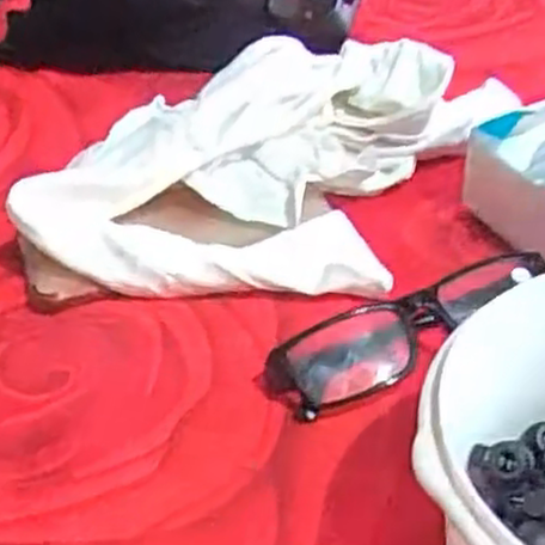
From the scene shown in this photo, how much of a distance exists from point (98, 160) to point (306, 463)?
8.25 inches

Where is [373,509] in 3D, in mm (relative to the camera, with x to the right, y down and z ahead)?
(37, 88, 349)

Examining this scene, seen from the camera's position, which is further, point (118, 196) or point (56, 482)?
point (118, 196)

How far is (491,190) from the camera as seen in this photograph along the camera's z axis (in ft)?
1.61

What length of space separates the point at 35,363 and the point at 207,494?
110 millimetres

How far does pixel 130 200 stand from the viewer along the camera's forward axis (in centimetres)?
49.2

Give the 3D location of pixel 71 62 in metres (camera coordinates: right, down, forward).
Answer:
(-0.155, -0.161, 0.709)

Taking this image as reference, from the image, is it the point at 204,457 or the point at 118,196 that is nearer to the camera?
the point at 204,457

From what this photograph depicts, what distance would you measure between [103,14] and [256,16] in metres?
0.12

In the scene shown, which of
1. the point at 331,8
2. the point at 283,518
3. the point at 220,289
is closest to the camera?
the point at 283,518

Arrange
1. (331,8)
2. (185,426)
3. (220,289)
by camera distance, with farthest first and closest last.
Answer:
(331,8)
(220,289)
(185,426)

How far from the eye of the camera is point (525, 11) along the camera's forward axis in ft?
2.49

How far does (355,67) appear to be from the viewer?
0.53 metres

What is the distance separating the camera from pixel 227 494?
36.1 centimetres

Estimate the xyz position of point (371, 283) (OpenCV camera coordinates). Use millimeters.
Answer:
(46, 5, 444)

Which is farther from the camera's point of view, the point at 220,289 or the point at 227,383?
the point at 220,289

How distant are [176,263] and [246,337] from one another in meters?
0.06

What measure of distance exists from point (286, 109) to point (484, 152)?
0.11m

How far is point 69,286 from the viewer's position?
1.508 feet

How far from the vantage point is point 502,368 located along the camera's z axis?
33.9cm

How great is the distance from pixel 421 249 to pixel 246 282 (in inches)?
4.15

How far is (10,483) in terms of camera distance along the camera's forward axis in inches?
14.20

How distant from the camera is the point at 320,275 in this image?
1.469 feet
